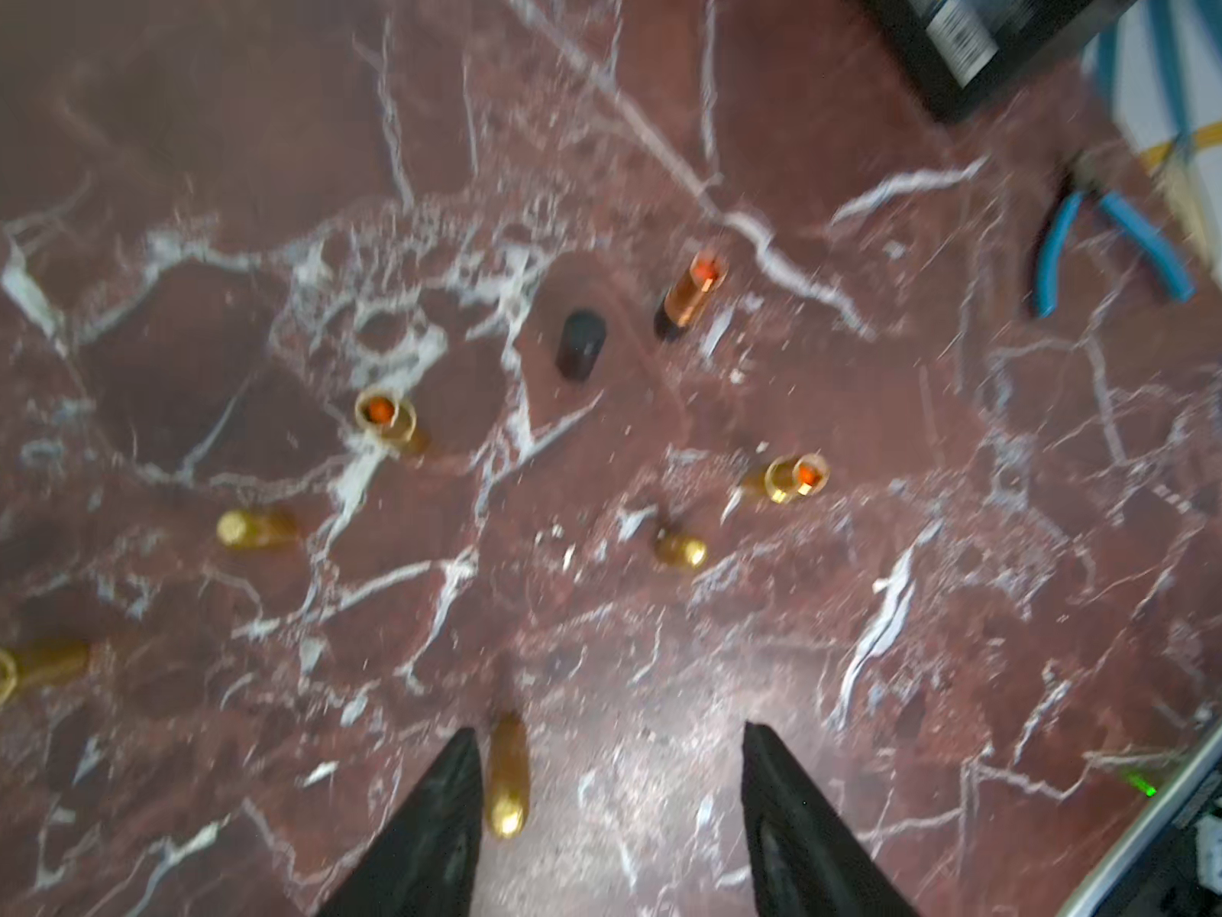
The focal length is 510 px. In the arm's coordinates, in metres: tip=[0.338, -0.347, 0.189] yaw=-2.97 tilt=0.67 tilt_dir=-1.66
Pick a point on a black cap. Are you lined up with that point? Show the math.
Black cap: pixel (585, 329)
Where the gripper would land if lowered straight down: (543, 624)
Gap right in the picture ≈ 0.012 m
Gap up in the picture ≈ 0.128 m
Picture right, in the arm's axes = (cos(yaw), sin(yaw)) = (cos(-2.97), sin(-2.97)) = (-0.985, -0.171)
Picture up, in the arm's axes = (-sin(yaw), cos(yaw)) = (0.171, -0.985)
Move = gap right × picture right + gap up × picture up = 0.012 × (-0.985, -0.171) + 0.128 × (0.171, -0.985) = (0.010, -0.128) m
Goal = tip + move = (0.338, -0.347) + (0.010, -0.128) = (0.348, -0.475) m
Length of the move = √(0.010² + (-0.128)²) = 0.128 m
Lined up (within 0.02 m)? 0.128 ≥ 0.02, so no
